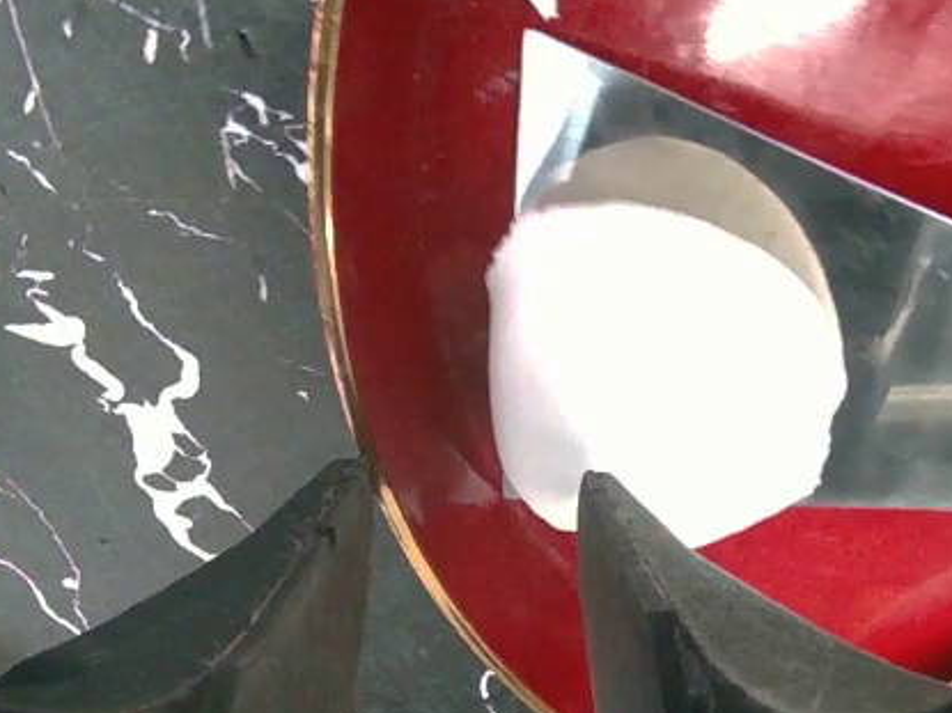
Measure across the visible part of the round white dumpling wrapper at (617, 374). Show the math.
Actual size: about 5.2 cm
Endpoints: (489, 374), (845, 374)
Apparent size = 845 - 489 = 356 px
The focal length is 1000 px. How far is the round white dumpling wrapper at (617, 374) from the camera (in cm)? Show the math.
Distance = focal length * actual size / apparent size = 1000 * 5.2 / 356 = 14.6 cm
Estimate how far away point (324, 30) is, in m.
0.118
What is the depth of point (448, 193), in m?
0.147
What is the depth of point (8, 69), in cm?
14.3
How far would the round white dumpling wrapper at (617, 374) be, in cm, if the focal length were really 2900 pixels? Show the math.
Distance = focal length * actual size / apparent size = 2900 * 5.2 / 356 = 42.4 cm
